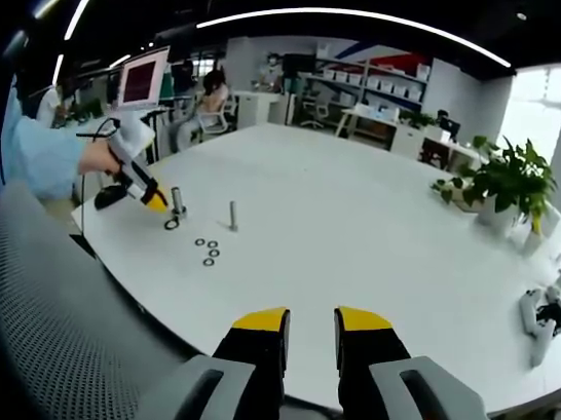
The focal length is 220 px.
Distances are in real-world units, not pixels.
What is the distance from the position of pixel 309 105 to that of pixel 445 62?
11.634 ft

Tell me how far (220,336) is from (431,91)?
540.3 centimetres

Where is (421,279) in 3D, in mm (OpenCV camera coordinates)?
(259, 131, 327)

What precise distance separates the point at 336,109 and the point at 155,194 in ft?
16.181

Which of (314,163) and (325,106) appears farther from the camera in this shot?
(325,106)

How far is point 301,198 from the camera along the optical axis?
0.538 m

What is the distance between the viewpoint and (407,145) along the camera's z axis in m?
2.431

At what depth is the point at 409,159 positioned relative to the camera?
98.2cm

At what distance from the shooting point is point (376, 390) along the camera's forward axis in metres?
0.043

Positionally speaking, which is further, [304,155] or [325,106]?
[325,106]

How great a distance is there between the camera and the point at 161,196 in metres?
0.394

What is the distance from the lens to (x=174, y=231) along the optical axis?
0.397m

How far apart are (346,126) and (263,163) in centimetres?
440.1

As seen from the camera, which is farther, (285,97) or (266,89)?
(266,89)

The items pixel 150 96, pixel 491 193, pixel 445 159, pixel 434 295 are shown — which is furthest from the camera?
pixel 445 159

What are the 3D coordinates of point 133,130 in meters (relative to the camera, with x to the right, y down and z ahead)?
(-0.255, -0.133, 0.289)

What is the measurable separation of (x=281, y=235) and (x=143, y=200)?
0.915 feet

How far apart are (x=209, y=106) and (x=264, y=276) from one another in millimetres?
2433

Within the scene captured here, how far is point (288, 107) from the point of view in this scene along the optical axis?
3.918m

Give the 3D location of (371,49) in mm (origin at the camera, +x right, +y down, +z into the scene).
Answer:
(2030, -3875, 3808)

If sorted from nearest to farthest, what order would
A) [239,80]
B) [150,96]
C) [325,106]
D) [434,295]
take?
[434,295]
[150,96]
[325,106]
[239,80]

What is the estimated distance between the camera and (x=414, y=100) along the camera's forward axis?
12.081 ft

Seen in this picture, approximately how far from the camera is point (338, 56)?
422.7cm
